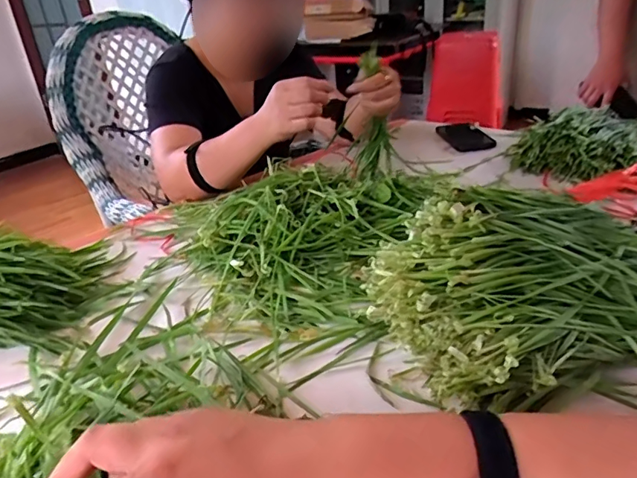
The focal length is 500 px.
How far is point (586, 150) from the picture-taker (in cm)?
76.6

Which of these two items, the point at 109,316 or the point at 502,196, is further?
the point at 109,316

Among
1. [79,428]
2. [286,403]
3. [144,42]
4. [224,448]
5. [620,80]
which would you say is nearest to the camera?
[224,448]

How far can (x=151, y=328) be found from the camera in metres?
0.539

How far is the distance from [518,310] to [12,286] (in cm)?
51.4

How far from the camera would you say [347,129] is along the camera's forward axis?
1.000 m

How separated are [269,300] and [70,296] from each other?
23.1 cm

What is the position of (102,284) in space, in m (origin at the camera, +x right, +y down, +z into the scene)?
(-0.268, 0.057, 0.617)

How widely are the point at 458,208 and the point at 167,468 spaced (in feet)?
0.970

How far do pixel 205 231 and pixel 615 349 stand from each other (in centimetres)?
46.8

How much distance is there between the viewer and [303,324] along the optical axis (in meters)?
0.530

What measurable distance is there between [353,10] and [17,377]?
2.526 m

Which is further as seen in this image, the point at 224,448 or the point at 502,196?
the point at 502,196

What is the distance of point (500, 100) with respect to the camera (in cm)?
249.7

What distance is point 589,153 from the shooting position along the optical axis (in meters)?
0.761

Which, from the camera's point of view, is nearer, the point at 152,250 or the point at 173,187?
the point at 152,250

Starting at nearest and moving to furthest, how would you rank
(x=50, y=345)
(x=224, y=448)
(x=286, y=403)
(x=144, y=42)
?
(x=224, y=448)
(x=286, y=403)
(x=50, y=345)
(x=144, y=42)

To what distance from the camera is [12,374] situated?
0.486 metres

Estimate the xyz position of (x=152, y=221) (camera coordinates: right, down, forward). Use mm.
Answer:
(-264, -28, 790)

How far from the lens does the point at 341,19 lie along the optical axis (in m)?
2.645

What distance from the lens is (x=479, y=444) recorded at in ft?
0.904

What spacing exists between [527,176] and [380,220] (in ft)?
0.984

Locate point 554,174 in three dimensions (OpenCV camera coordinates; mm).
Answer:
(375, -102, 791)
